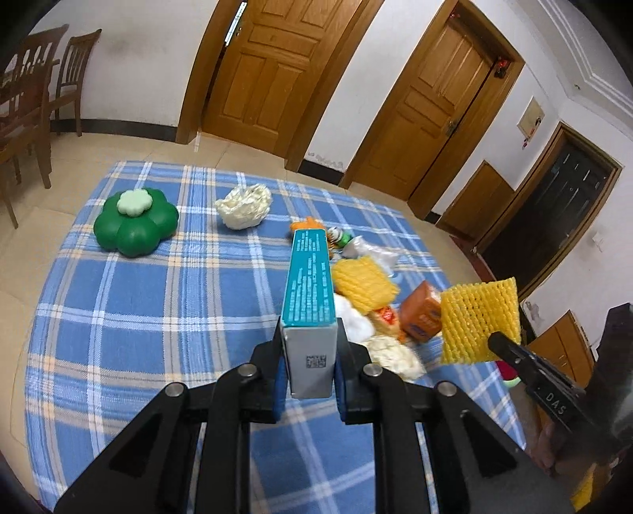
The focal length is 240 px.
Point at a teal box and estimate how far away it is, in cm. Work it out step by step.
Pixel: (308, 316)
Edges: (280, 317), (334, 311)
Size in the image = sqrt((334 - 280)^2 + (317 - 311)^2) = 54 px
True size: about 1.9 cm
Depth = focal length * true size / size in the image = 240 * 1.9 / 54 = 8.4 cm
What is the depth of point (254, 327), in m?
0.196
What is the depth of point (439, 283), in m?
0.375
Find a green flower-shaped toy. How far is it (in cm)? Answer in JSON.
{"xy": [135, 220], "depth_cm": 18.2}
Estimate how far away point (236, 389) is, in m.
0.064
